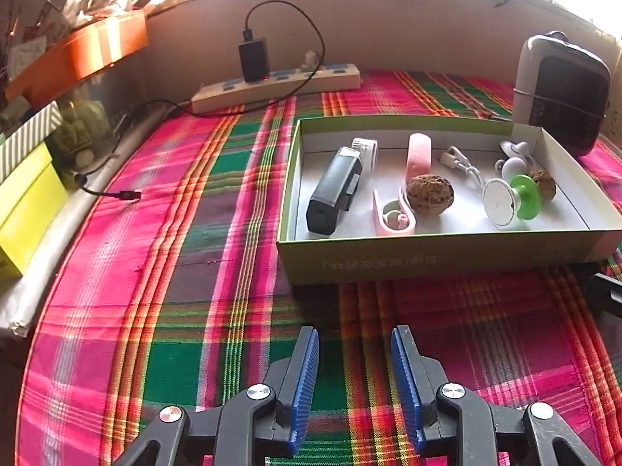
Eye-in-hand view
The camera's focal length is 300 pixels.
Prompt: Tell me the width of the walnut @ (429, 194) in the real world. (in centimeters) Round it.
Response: 3 cm

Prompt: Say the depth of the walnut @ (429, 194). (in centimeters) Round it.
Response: 18 cm

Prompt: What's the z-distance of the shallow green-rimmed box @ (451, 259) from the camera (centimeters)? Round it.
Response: 15 cm

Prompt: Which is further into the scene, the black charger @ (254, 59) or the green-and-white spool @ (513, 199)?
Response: The black charger

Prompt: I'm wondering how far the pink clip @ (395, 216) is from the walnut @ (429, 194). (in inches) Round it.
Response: 1 in

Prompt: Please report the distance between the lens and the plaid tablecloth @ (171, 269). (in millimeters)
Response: 173 mm

